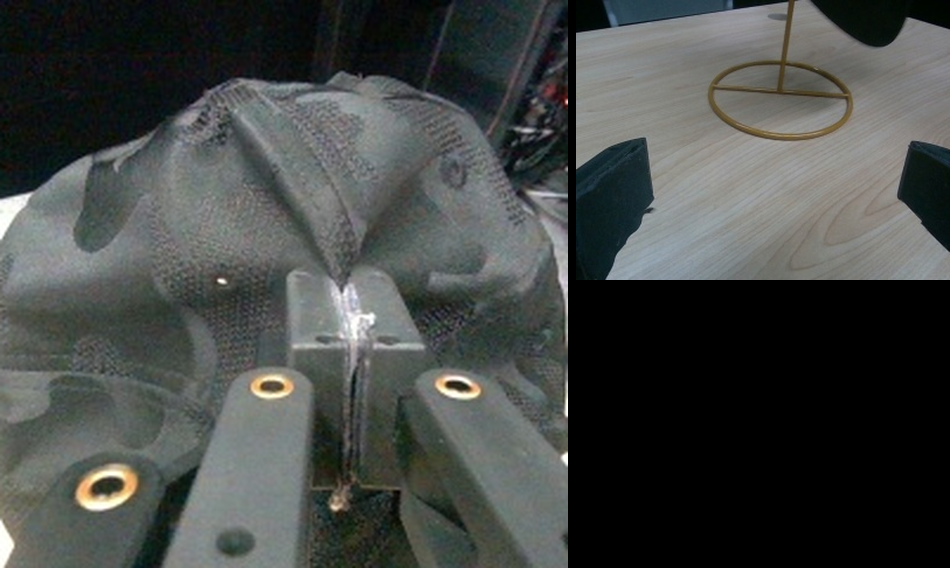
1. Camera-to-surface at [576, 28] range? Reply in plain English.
Close to 1.344 m.
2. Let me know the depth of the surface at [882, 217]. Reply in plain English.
Roughly 0.178 m from the viewpoint.
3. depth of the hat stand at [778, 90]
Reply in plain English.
About 0.288 m from the camera.
